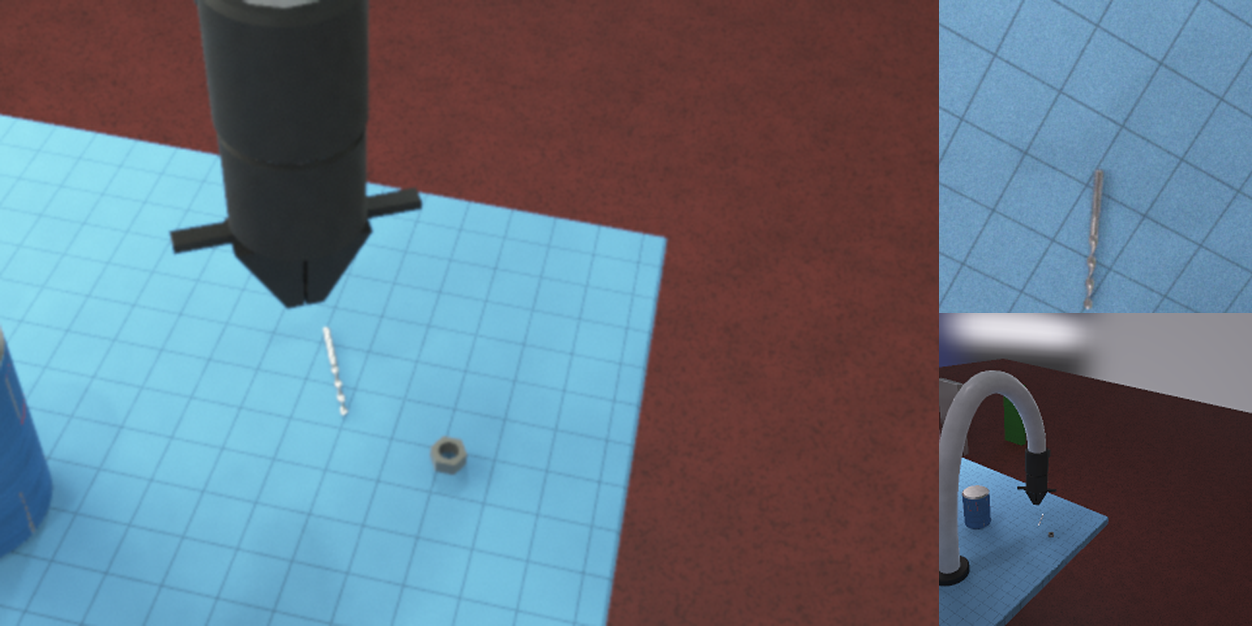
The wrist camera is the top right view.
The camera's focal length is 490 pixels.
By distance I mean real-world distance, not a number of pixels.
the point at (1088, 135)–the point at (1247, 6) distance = 3 inches.
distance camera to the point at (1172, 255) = 8 inches.
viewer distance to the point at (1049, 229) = 7 inches.
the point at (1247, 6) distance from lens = 7 inches.
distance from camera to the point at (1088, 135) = 7 inches.
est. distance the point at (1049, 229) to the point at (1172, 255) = 2 inches.
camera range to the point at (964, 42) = 7 inches.
